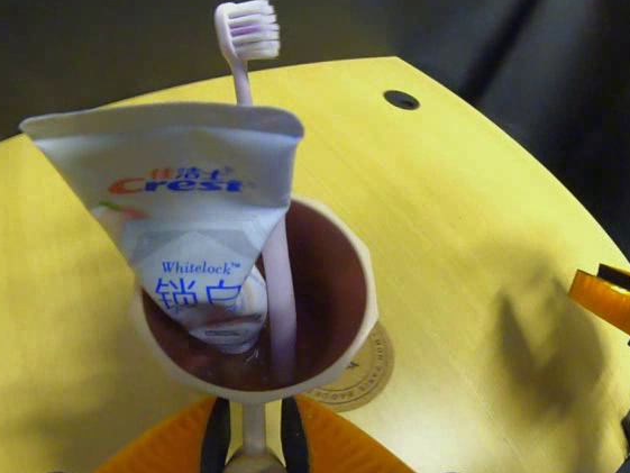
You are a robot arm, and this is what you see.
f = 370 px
- does the camera sit more than 5 cm from the beige cup at (x=328, y=221)
Write 1 for yes and 0 for no.
= 1
- From this vantage point, how far off is the white toothpaste tube at (x=175, y=187) in centimetres? Digits only.
= 7.2
- From the beige cup at (x=328, y=221), how far is the white toothpaste tube at (x=175, y=187) in centimetres? Digits only.
= 6.9
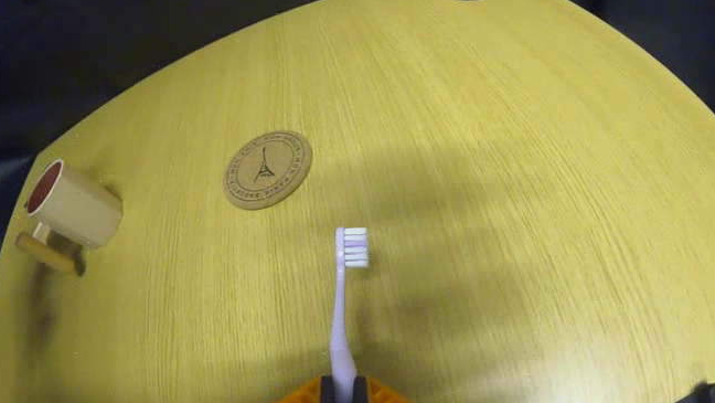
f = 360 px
- does the camera sit more than 20 cm from the round tan cork coaster at (x=267, y=170)
Write 1 for yes and 0 for no.
= 1
- From this vantage point, how far off is the beige cup at (x=74, y=208) in centimetres? Digits only.
= 29.9
- From the beige cup at (x=74, y=208), how far is the round tan cork coaster at (x=267, y=170) in centimetres? Digits only.
= 22.8
